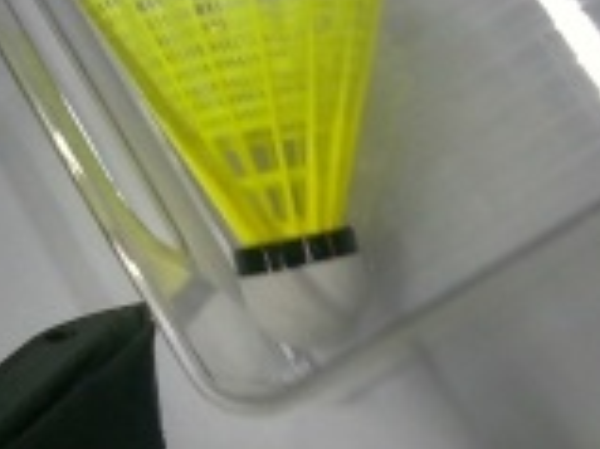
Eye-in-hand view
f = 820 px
[request] For this image, is the spot at pixel (590, 209) less than 400 mm away from the camera? Reply YES or NO.
[reply] YES
[request] What distance separates the spot at pixel (273, 356) from the camera?
[reply] It's 198 mm away.
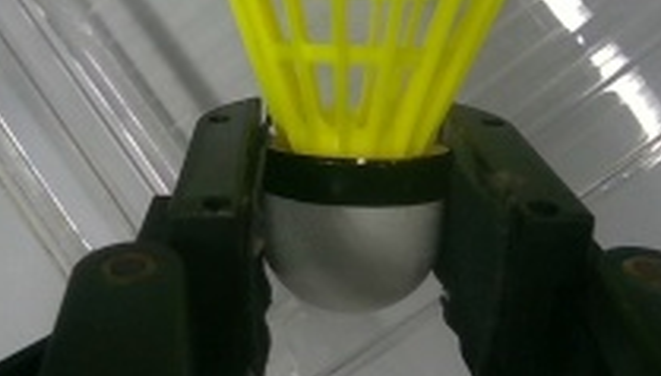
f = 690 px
[request] For this image, is the spot at pixel (608, 175) less than 80 mm away from the camera? Reply YES or NO.
[reply] NO
[request] What distance separates the spot at pixel (147, 64) from the camera?
[reply] It's 191 mm away.
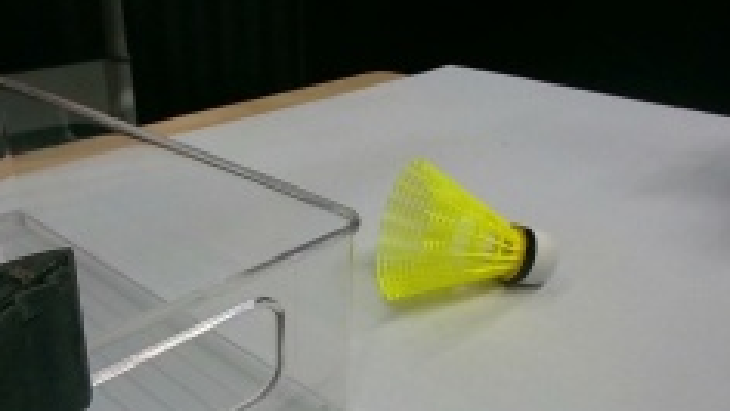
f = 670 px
[request] For this image, is the spot at pixel (162, 91) less than 4600 mm away from the camera? Reply YES or NO.
[reply] YES
[request] What distance separates the yellow shuttlecock @ (453, 236) from the camera?
[reply] It's 295 mm away.
